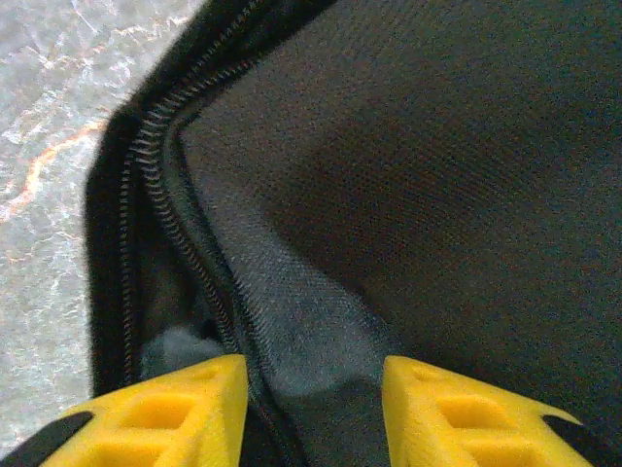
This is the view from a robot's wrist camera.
So which is further, point x=197, y=415 or point x=21, y=229?
Answer:
Point x=21, y=229.
Compute the norm of the vector from point x=197, y=415 to point x=17, y=362.
Answer:
Roughly 23.5 cm.
How far does the camera sit from point x=108, y=92?
Answer:
Roughly 20.9 cm.
I'm wondering how far point x=18, y=56 is from point x=108, y=92.
Answer:
Roughly 6.4 cm.
Find the distance between point x=103, y=87 and point x=21, y=229.
Answer:
Roughly 9.9 cm.
depth from camera for point x=64, y=85
Answer:
Roughly 21.5 cm.
What's the range from the camera to point x=17, y=362?
Answer:
Roughly 22.9 cm.
